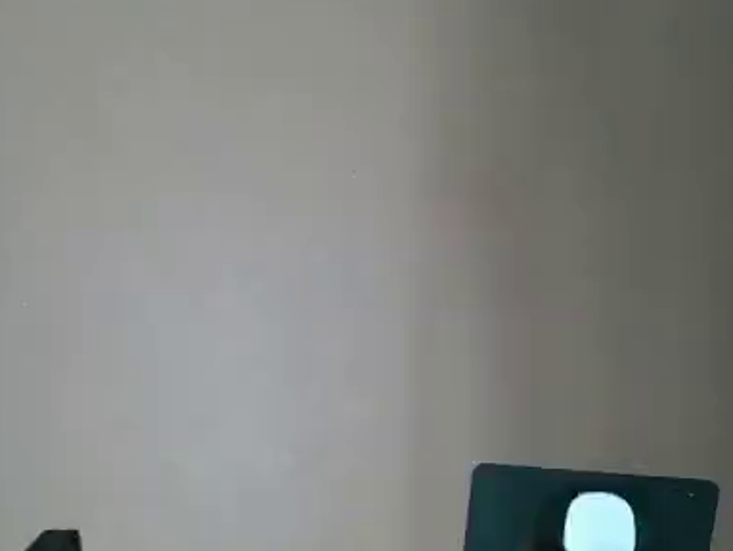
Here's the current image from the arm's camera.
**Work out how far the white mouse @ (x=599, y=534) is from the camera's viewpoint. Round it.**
Approx. 61 cm.

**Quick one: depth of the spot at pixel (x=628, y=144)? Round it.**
Approx. 58 cm.

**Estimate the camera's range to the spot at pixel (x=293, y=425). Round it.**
Approx. 61 cm.

